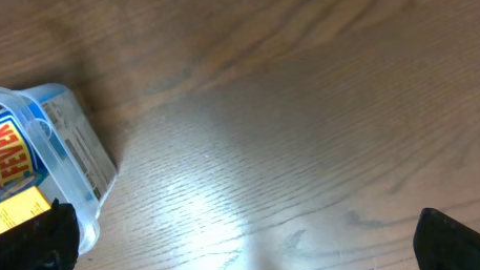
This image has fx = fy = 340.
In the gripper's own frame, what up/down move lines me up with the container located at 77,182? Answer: In the gripper frame, the vertical correction needed to align with the container located at 77,182 is 9.0cm down.
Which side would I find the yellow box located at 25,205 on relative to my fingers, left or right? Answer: Left, as far as I can tell.
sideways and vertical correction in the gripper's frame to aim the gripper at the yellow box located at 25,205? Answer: It's 16.2cm left and 9.6cm down in the gripper's frame.
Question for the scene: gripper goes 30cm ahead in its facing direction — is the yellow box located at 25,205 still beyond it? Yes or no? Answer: no
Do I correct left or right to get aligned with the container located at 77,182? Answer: I'm going with left.
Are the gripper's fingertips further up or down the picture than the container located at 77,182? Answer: In the picture, the gripper's fingertips appear further down.
